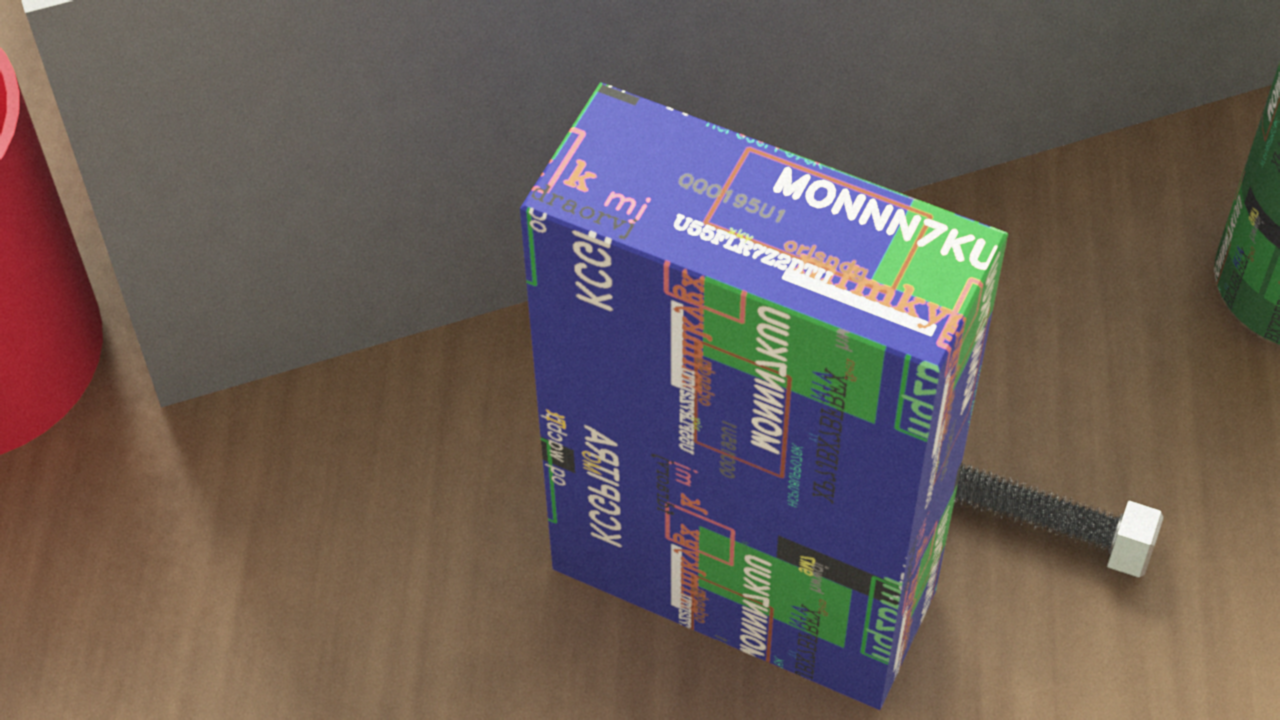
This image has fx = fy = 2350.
Checking the bolt at pixel (1069, 518) against the box at pixel (751, 386), the one with less depth is the box.
Measured from the camera, the spot at pixel (899, 253) is 50.0 cm away.
Between the spot at pixel (588, 138) and the spot at pixel (21, 385), the one that lies farther from the camera is the spot at pixel (21, 385).
The spot at pixel (87, 219) appears at a camera distance of 71.6 cm.
The 3D distance between the spot at pixel (899, 253) and the box at pixel (751, 386) comes to 4.8 cm.
In this photo, of the spot at pixel (574, 107) and the spot at pixel (728, 266), the more distant one is the spot at pixel (574, 107).
Along the camera's viewing axis, the spot at pixel (786, 118) is 66.7 cm out.
